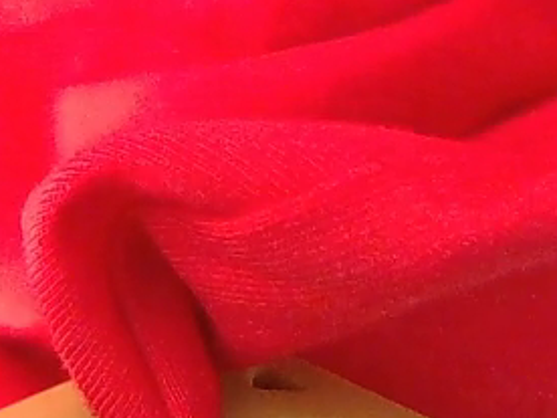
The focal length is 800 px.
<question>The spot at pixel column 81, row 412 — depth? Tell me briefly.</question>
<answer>0.075m, roughly.</answer>
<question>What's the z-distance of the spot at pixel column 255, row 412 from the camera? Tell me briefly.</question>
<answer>About 0.077m.</answer>
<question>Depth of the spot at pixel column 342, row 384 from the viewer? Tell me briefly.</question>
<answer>Maybe 0.084m.</answer>
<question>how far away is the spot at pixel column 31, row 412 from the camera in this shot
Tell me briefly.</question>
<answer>Depth: 0.076m.</answer>
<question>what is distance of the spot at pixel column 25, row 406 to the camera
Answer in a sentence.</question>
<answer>It's 0.076m away.</answer>
